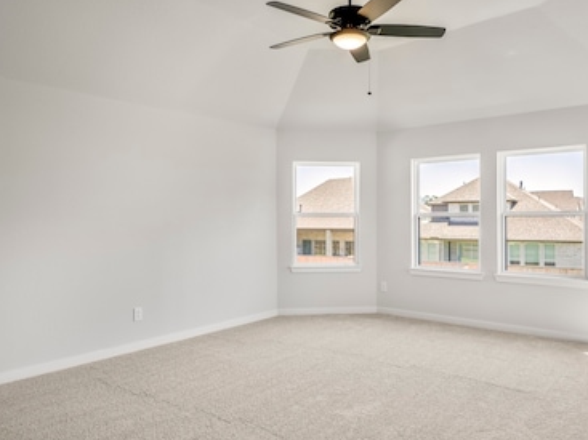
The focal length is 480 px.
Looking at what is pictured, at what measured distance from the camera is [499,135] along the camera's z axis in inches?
211

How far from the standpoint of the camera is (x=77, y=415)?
3.24m

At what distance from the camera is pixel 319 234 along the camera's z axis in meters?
6.37

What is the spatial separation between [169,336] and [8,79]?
8.97ft

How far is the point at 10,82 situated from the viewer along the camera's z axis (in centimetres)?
400

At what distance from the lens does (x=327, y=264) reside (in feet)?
20.7

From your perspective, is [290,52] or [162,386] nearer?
[162,386]

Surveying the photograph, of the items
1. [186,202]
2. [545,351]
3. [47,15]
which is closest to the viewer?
[47,15]

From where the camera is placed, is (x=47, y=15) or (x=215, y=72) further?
(x=215, y=72)

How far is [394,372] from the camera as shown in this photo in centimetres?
396

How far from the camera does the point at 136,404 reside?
3413mm

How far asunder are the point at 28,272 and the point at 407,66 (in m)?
4.03

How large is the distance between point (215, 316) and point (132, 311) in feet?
3.39

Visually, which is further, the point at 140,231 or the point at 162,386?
the point at 140,231

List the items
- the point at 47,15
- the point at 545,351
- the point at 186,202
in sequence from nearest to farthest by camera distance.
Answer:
1. the point at 47,15
2. the point at 545,351
3. the point at 186,202

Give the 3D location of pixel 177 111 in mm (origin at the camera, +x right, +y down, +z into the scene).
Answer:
(-1207, -1134, 5169)

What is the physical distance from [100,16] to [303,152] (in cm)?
307

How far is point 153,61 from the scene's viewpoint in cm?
432

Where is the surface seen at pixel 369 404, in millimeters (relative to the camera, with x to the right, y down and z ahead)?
(525, 1273, 3294)

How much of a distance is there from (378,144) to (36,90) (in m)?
3.89

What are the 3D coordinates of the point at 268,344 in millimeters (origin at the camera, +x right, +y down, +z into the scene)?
(-248, 1262, 4884)

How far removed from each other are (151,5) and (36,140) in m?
1.49

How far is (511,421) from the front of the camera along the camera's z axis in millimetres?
2943
